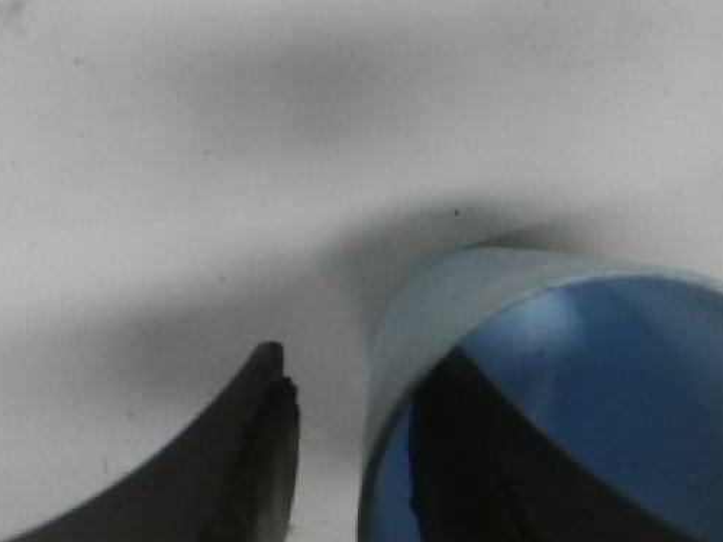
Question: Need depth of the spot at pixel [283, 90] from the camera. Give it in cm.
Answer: Close to 16.9 cm.

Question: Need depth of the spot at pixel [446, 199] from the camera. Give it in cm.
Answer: Close to 17.7 cm.

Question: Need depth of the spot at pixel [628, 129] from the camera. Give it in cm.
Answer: Close to 17.7 cm.

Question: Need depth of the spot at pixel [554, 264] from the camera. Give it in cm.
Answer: Close to 17.6 cm.

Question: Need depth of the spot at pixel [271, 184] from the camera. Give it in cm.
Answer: Close to 17.3 cm.

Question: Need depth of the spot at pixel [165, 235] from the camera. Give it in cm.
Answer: Close to 17.3 cm.

